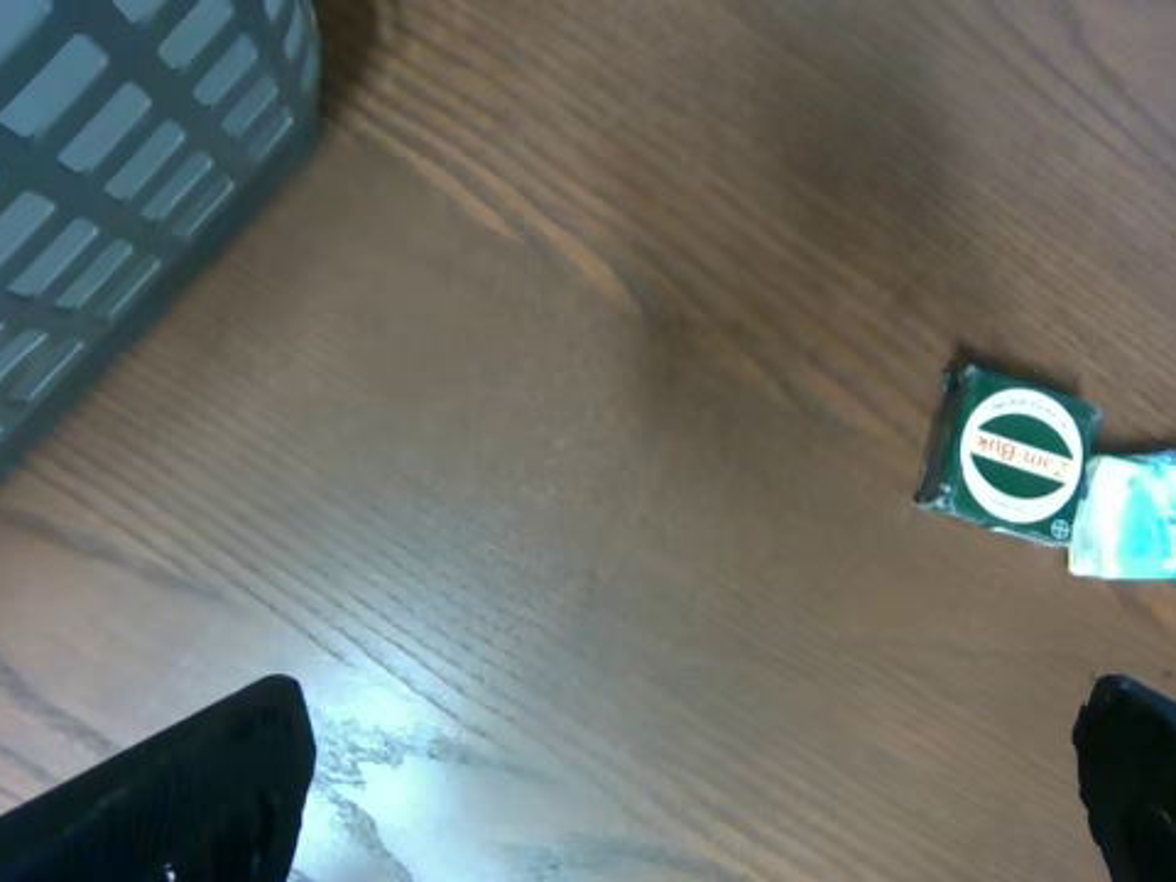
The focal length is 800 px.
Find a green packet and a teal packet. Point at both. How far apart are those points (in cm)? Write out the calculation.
Green packet: pixel (1015, 429), depth ≈ 33.2 cm
Teal packet: pixel (1162, 523), depth ≈ 33.3 cm
Offset across the image ≈ 7.4 cm
Depth offset = 33.3 - 33.2 = 0.1 cm
Total distance = √(offset across the image² + depth offset²) = √(7.4² + 0.1²) = 7.4 cm
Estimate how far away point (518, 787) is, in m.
0.318
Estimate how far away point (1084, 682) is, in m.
0.356
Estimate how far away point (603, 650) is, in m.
0.327
